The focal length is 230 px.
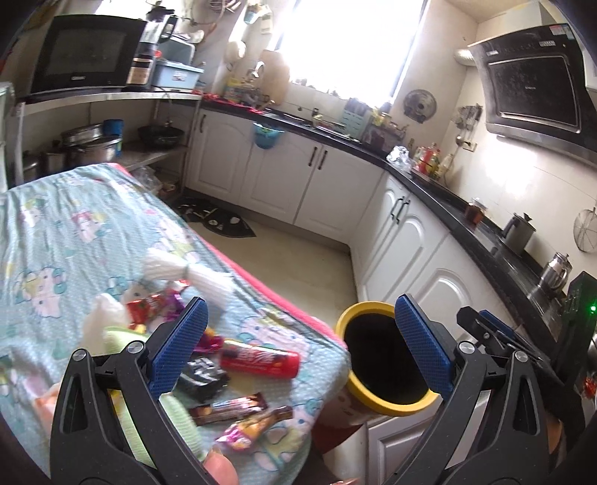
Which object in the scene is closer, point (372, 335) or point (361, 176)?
point (372, 335)

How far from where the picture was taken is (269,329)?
0.965ft

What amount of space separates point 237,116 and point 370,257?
1141mm

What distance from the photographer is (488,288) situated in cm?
38.5

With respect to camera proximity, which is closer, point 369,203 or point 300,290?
point 300,290

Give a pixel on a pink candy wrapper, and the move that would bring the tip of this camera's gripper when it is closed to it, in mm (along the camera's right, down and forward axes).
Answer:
(254,429), offset (-40, 143, 25)

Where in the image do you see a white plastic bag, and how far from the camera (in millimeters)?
(187, 274), 271 millimeters

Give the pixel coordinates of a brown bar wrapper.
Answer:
(228, 409)

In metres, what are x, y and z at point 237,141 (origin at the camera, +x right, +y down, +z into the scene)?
(-0.383, -0.607, 1.327)

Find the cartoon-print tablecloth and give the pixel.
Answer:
[75,224]

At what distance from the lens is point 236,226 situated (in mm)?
1492

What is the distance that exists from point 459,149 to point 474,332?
5.930ft

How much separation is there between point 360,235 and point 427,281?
2.646 ft

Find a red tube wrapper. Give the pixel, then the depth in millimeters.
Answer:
[259,360], 224 millimeters

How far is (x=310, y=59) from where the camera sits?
151.9cm

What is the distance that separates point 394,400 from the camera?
40.2 cm

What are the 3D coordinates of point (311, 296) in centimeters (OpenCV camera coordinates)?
(7.4, 31.6, 121.0)

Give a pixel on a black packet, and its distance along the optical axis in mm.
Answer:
(203, 377), 189 mm

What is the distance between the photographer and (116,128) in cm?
76.3

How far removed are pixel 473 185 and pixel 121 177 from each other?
176.8 cm

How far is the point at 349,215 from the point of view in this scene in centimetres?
150.3

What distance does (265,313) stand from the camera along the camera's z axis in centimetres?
31.4

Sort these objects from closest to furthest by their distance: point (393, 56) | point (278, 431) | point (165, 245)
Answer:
point (278, 431)
point (165, 245)
point (393, 56)
